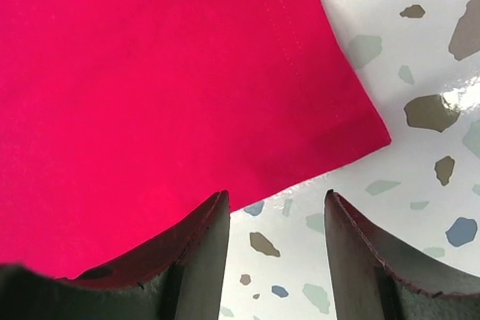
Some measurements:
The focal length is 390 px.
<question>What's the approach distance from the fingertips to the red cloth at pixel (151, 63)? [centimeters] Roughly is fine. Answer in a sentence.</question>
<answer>Ignoring sideways offset, the red cloth is ahead of the fingertips along the tool axis by 7cm.</answer>
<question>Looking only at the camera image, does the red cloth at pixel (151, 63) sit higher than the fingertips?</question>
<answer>Yes.</answer>
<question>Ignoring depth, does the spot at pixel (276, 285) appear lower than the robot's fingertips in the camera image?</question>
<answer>Yes.</answer>
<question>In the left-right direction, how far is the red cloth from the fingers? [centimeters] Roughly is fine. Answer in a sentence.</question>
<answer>The lateral offset of the red cloth from the gripper fingertips is 6cm to the left.</answer>
